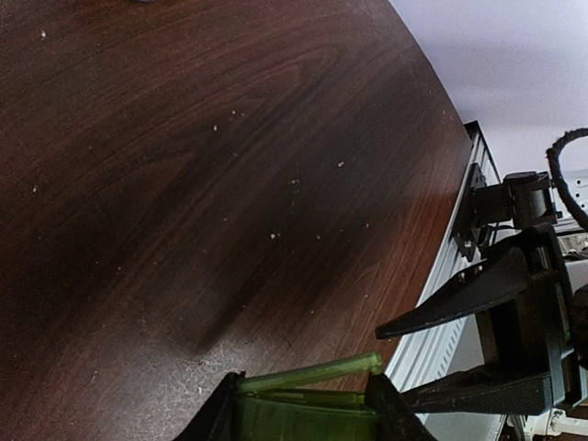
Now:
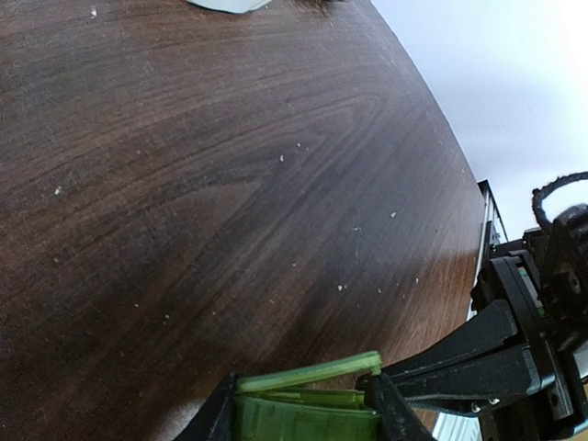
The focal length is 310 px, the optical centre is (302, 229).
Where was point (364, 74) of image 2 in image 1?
[320, 27]
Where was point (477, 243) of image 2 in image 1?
[455, 186]
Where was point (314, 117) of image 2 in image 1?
[253, 82]
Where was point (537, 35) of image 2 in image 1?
out of view
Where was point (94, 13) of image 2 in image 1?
[43, 34]
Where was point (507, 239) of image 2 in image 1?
[500, 181]
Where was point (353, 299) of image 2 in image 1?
[287, 245]
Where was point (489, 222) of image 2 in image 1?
[474, 165]
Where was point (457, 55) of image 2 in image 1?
out of view
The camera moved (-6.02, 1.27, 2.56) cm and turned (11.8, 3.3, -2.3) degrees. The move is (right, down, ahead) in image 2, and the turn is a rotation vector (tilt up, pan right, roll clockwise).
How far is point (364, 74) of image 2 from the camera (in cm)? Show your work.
Same point in image 1: (320, 27)
Lens distortion: too large to triangulate
Estimated depth ≈ 31.7 cm
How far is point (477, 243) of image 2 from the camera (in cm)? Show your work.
Same point in image 1: (455, 186)
Lens distortion: too large to triangulate
Estimated depth ≈ 43.7 cm
